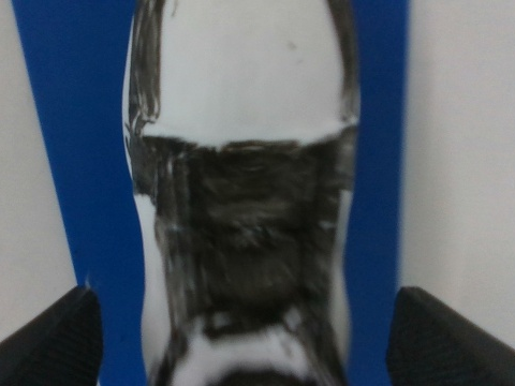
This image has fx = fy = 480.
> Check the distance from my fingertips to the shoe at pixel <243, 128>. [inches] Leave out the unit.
1.9
